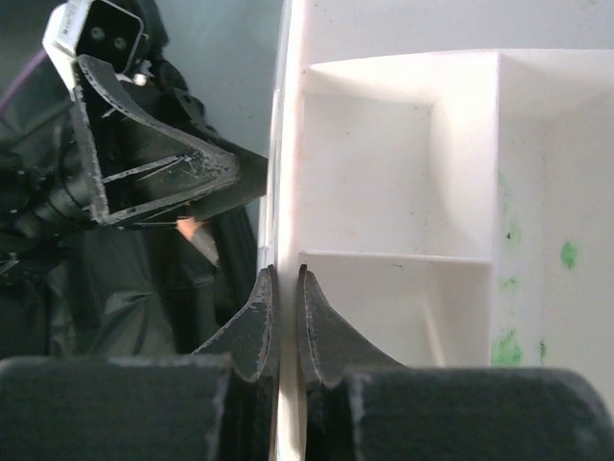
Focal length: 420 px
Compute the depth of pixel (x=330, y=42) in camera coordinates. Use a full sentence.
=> The distance from the camera to pixel (x=330, y=42) is 211 millimetres.
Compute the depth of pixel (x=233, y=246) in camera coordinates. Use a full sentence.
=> The distance from the camera to pixel (x=233, y=246) is 450 millimetres.
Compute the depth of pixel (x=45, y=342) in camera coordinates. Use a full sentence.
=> The distance from the camera to pixel (x=45, y=342) is 538 millimetres.
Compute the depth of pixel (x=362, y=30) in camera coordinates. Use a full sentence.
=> The distance from the camera to pixel (x=362, y=30) is 216 millimetres.
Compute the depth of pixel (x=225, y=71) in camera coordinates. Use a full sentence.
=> The distance from the camera to pixel (x=225, y=71) is 531 millimetres.
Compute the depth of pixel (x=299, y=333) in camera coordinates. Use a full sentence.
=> The distance from the camera to pixel (x=299, y=333) is 90 millimetres.
